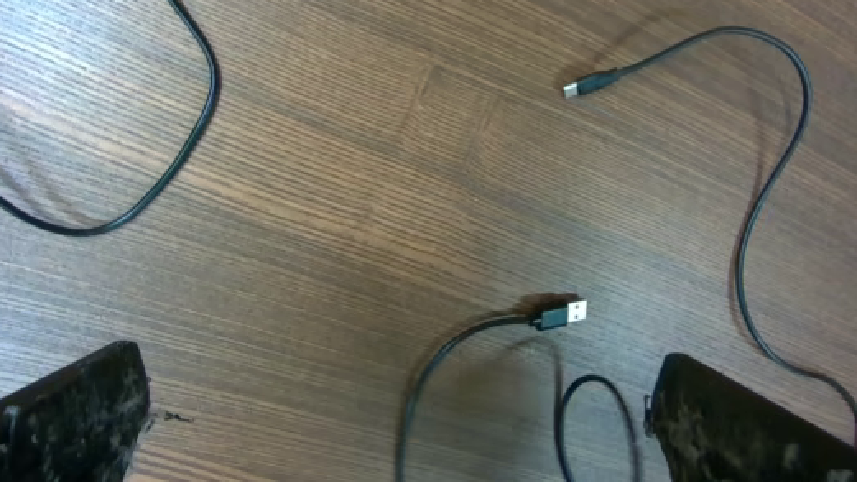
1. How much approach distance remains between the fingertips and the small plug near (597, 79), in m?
0.200 metres in the pointing direction.
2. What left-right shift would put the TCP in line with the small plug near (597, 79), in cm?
Around 9.8 centimetres right.
